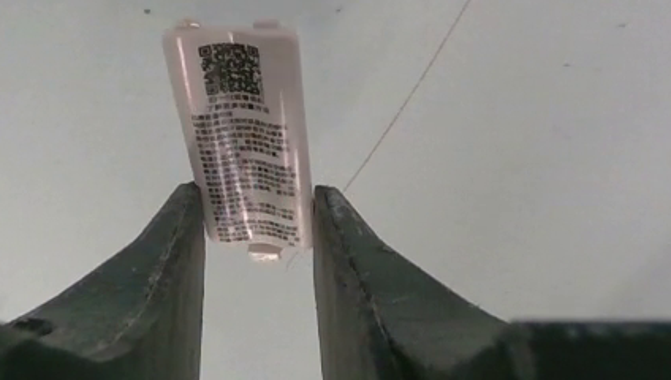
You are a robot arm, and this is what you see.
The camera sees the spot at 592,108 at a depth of 189 millimetres.
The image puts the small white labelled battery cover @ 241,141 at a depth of 127 millimetres.
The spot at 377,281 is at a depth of 92 millimetres.
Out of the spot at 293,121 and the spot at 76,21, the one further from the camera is the spot at 76,21.
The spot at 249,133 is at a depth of 125 millimetres.
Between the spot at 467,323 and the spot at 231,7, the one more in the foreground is the spot at 467,323.
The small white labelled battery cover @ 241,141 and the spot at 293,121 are 11 millimetres apart.
